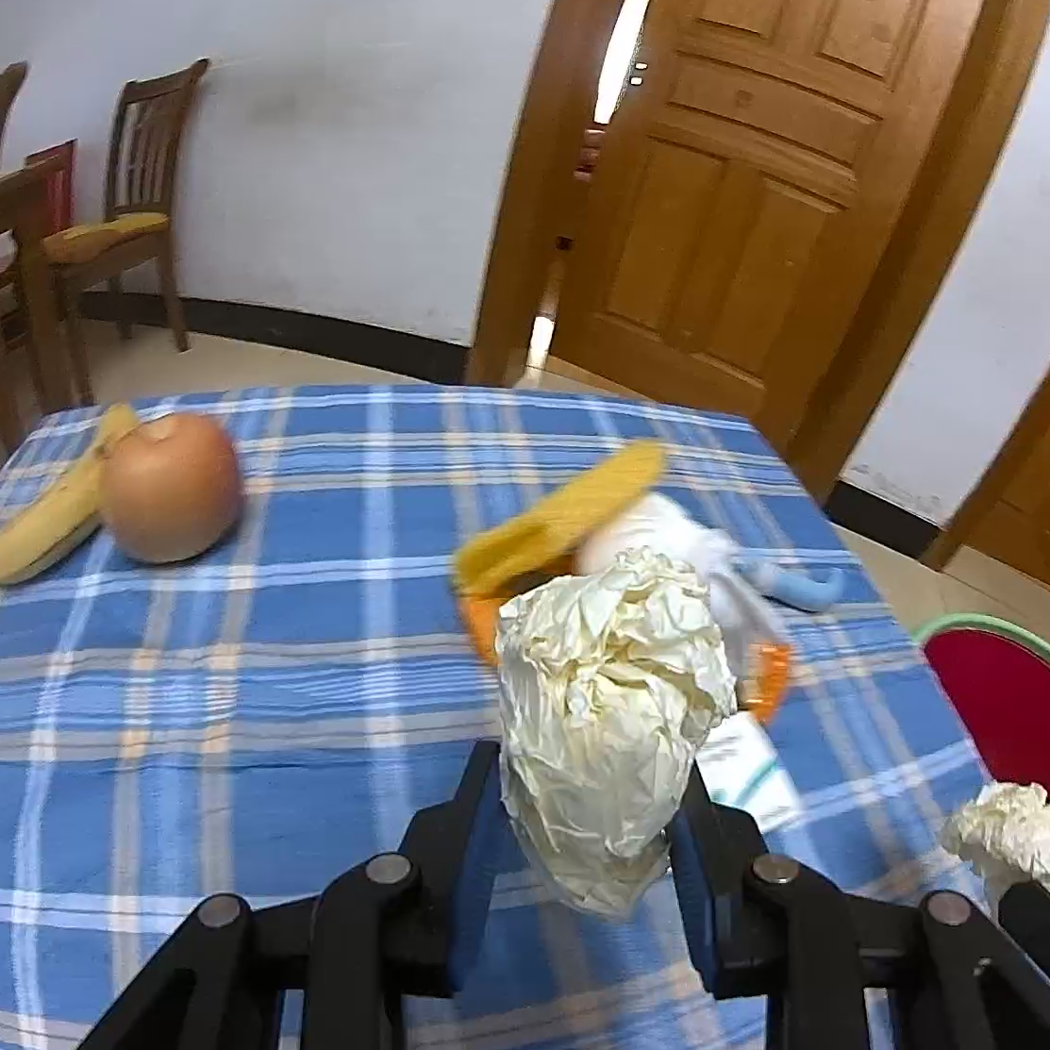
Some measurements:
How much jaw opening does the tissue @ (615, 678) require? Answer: 38 millimeters
